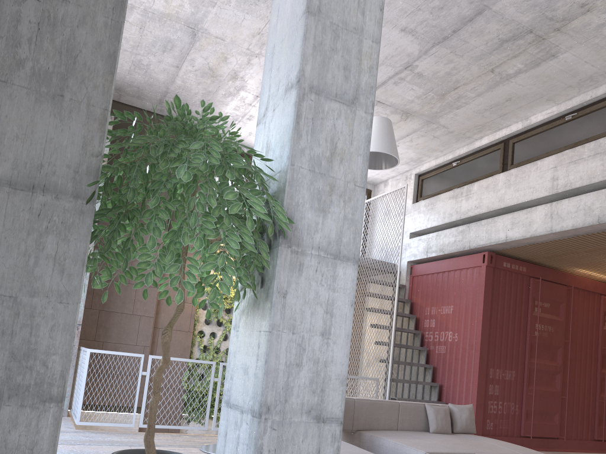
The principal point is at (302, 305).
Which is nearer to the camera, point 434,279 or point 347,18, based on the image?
point 347,18

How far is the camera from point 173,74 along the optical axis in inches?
302

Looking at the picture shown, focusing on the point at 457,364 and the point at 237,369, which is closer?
the point at 237,369

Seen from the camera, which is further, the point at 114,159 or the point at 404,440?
the point at 404,440

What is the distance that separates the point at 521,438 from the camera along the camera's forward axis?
8407mm

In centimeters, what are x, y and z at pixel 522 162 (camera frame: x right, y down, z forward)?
(332, -215, 785)

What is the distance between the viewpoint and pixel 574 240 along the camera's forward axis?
7.37 metres

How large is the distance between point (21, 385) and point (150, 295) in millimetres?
7209

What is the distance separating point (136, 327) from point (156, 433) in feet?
7.87

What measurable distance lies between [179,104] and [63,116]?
0.53 metres

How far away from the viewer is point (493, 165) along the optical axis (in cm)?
841

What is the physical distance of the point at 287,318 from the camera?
87.1 inches

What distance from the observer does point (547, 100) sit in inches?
286

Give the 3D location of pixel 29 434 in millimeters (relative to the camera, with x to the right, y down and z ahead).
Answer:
(-924, 438, 1752)

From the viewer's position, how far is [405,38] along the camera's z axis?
20.5ft

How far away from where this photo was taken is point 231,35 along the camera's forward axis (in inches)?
259

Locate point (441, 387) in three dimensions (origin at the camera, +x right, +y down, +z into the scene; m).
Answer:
(2.33, 1.39, 8.76)

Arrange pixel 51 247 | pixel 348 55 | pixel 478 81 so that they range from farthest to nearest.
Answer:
pixel 478 81 → pixel 348 55 → pixel 51 247

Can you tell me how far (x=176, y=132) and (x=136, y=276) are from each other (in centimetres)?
65

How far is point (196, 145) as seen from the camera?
1993 mm

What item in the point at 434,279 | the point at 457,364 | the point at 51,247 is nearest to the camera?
the point at 51,247

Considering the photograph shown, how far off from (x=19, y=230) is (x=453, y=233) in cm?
799

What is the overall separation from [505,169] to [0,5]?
772cm
